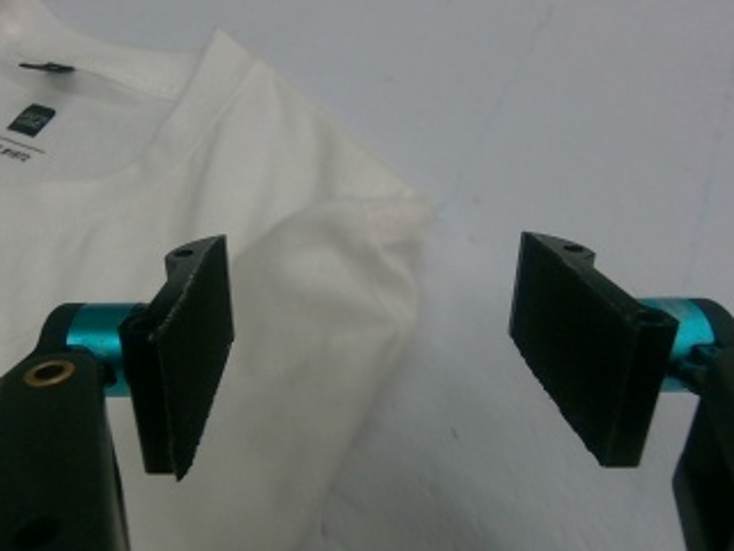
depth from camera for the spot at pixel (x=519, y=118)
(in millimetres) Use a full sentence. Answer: The spot at pixel (x=519, y=118) appears at a camera distance of 188 millimetres.
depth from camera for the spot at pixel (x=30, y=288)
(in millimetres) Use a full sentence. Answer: The spot at pixel (x=30, y=288) appears at a camera distance of 150 millimetres.
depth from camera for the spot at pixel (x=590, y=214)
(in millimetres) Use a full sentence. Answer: The spot at pixel (x=590, y=214) appears at a camera distance of 163 millimetres.
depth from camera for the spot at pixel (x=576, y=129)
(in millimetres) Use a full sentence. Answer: The spot at pixel (x=576, y=129) appears at a camera distance of 184 millimetres.
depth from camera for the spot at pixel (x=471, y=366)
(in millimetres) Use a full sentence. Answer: The spot at pixel (x=471, y=366) appears at a camera distance of 137 millimetres.
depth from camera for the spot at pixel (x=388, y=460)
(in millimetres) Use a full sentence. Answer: The spot at pixel (x=388, y=460) appears at a camera distance of 123 millimetres.
